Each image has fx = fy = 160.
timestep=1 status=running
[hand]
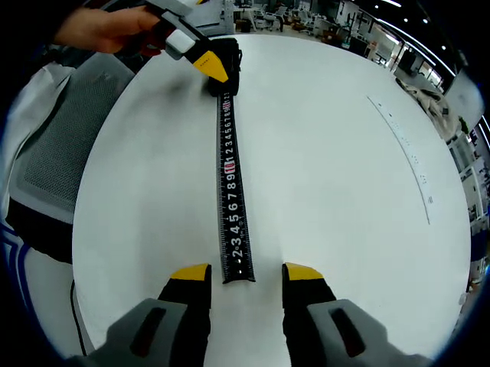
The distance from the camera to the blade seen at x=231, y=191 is 15 cm.
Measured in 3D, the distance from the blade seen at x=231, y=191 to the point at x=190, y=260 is 8 cm.
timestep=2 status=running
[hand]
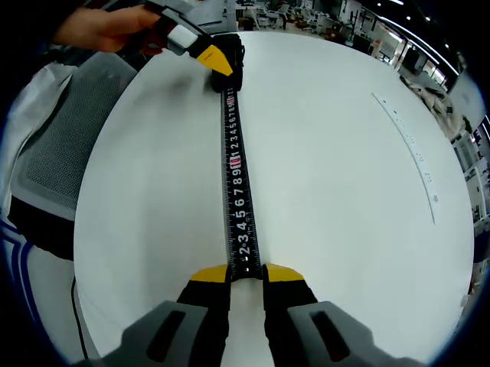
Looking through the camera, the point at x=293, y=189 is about 15 cm away.
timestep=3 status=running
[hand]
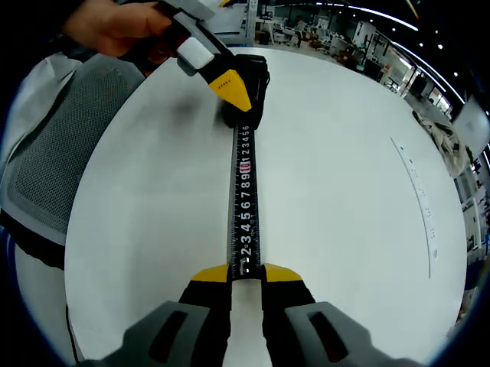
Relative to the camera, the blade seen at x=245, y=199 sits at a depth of 14 cm.
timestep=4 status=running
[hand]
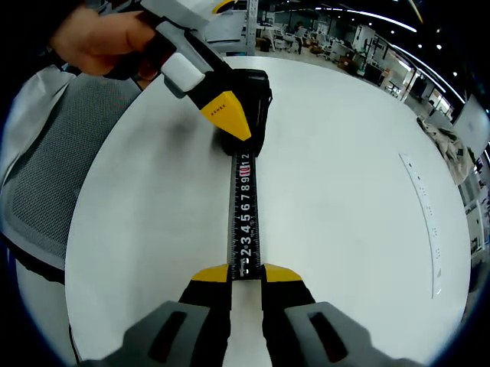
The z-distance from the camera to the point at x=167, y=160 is 18 cm.
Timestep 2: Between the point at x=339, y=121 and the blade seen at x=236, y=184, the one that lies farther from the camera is the point at x=339, y=121.
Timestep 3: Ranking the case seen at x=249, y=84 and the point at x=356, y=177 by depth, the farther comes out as the point at x=356, y=177.
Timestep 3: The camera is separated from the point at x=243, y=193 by 14 cm.
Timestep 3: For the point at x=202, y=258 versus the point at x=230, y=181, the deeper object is the point at x=230, y=181.
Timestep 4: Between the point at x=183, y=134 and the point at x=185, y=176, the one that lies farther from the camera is the point at x=183, y=134.
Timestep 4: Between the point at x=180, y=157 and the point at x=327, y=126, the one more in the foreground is the point at x=180, y=157.
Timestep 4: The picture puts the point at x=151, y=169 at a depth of 17 cm.
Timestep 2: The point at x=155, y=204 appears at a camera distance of 15 cm.
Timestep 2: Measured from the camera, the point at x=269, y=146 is 17 cm away.
